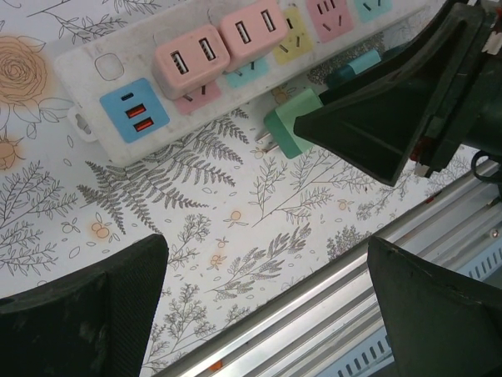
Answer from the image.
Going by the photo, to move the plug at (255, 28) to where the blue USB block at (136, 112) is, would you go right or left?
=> Left
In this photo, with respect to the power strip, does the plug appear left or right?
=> Right
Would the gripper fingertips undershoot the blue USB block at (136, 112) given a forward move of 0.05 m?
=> Yes
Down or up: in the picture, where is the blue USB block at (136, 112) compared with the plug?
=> Down
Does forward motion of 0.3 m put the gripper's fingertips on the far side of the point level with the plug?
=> Yes
